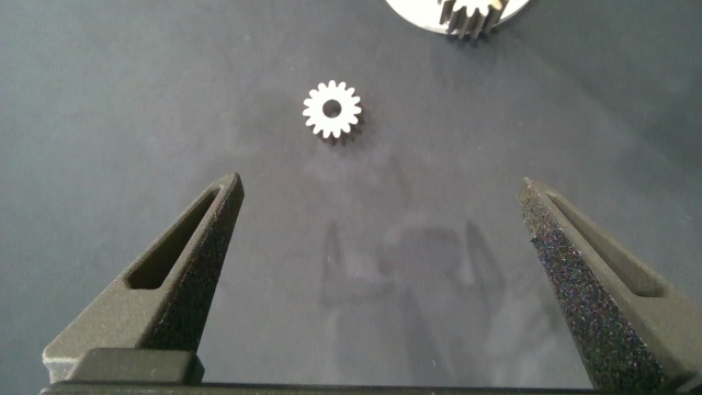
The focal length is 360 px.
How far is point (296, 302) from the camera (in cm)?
27.4
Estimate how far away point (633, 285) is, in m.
0.084
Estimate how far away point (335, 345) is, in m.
0.268
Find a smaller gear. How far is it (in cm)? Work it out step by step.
Pixel: (332, 110)
Edges: (305, 109), (360, 109)
Size in the image = 360 - 305 = 55 px
Actual size ≈ 4.1 cm
Distance = focal length · actual size / size in the image = 360 · 4.1 / 55 = 26.8 cm
